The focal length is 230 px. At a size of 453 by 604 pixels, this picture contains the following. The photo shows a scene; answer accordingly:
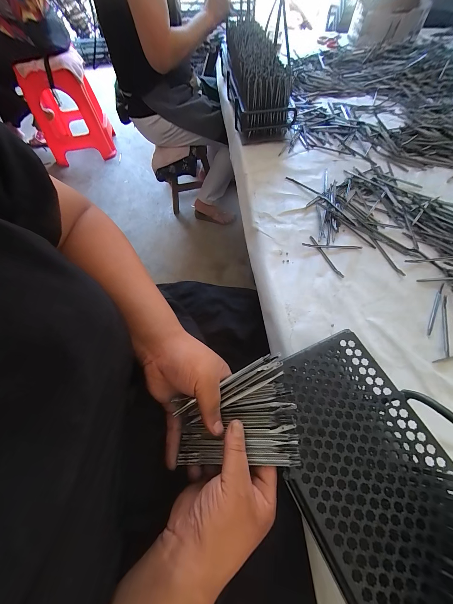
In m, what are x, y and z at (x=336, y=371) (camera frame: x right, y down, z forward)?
(0.124, 0.078, 0.265)

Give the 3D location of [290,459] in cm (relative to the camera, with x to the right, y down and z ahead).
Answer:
(6.0, 14.8, 22.0)

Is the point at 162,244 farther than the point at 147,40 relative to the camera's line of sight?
Yes

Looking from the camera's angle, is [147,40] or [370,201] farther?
[147,40]

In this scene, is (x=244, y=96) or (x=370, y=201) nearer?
(x=370, y=201)

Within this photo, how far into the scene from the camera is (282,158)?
24.96 inches

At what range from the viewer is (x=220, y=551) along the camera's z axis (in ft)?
0.566

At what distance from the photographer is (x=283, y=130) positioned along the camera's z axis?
65.2 centimetres

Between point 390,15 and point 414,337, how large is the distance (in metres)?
1.347

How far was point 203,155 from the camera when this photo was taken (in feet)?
3.453

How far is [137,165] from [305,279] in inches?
55.93

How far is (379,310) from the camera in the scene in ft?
1.345

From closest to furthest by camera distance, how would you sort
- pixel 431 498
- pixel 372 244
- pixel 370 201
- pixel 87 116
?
pixel 431 498
pixel 372 244
pixel 370 201
pixel 87 116

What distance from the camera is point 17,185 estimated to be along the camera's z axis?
0.190m

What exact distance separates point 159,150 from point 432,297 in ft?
3.456

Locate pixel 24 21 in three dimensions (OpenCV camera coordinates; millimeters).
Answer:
(-873, -1214, 1013)

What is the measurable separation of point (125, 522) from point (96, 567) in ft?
0.113

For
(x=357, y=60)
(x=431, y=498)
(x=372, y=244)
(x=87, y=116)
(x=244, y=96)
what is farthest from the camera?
(x=87, y=116)

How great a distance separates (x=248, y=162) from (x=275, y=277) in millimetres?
371

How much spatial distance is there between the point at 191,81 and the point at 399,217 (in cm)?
84.4

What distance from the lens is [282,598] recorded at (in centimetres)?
28.9

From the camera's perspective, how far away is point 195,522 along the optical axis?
7.32 inches

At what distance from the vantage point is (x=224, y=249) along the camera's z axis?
3.632ft
